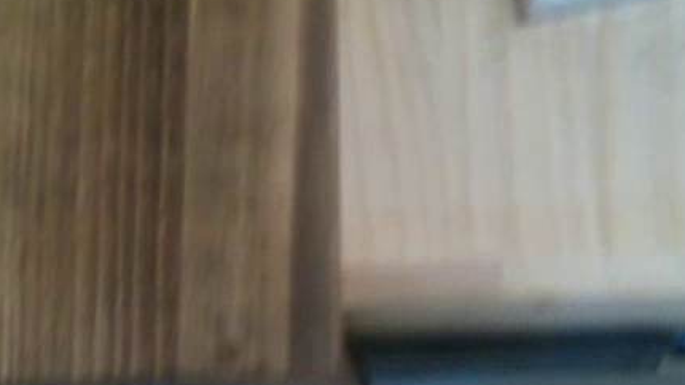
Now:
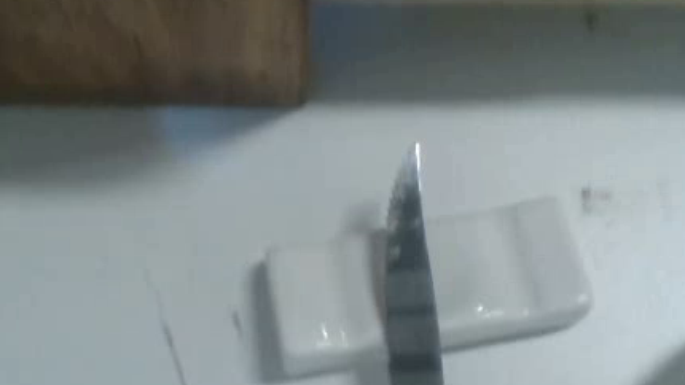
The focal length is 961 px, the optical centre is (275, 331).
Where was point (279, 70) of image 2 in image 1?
out of view
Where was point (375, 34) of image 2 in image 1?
[429, 381]
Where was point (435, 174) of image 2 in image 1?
out of view
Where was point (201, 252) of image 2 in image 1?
out of view
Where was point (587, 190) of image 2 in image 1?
out of view
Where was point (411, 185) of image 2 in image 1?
out of view
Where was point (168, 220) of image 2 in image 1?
out of view
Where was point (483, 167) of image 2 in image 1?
out of view
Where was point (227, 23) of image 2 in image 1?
out of view
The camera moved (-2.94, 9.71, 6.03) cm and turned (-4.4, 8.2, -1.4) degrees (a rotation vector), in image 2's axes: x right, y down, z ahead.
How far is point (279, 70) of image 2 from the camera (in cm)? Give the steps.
Same point in image 1: out of view, so can't triangulate
Depth ≈ 31.3 cm
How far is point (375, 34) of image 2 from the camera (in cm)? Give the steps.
Same point in image 1: (429, 381)
Lens distortion: small
Corrected for the turn = (429, 381) rotated by (4.4, -8.2, 1.4) degrees = (290, 309)
Disparity in y = 309 - 34 = 275 px
Pixels from centre = 309 - 331 = -22 px
Depth = (focal length * move down - pixels from centre * move ahead) / disparity = (961 * 9.71 - (-22) * 6.03) / 275 = (9331.31 - (-132.66)) / 275 = 9463.97 / 275 = 34.4 cm
